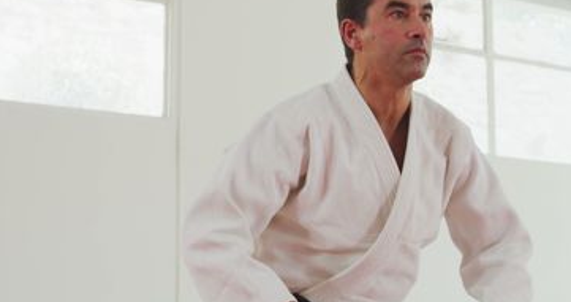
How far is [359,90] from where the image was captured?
105 inches

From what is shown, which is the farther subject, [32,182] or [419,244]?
[32,182]

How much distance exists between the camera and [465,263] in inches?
108

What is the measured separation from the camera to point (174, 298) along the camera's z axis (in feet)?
20.8

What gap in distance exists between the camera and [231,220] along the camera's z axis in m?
2.33

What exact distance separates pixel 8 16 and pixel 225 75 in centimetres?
132

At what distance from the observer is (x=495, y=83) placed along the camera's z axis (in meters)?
7.96

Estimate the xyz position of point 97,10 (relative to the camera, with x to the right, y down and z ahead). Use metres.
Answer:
(-1.09, -0.81, 6.42)

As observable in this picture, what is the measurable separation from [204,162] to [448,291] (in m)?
2.01

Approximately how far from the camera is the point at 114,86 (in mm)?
6417

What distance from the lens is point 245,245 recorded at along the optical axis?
90.9 inches

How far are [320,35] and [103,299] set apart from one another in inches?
88.4

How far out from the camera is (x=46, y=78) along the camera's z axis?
6.22 metres

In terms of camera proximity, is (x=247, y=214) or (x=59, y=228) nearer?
(x=247, y=214)

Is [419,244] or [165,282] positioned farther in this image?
[165,282]

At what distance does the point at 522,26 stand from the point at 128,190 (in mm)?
3461

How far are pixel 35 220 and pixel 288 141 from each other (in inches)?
149

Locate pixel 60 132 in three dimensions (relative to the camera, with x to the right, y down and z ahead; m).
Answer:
(-1.25, -0.10, 6.16)

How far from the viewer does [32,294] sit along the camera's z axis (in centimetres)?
590

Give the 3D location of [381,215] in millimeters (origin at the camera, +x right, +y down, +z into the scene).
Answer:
(223, 150, 2544)

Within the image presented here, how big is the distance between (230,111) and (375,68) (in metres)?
4.09
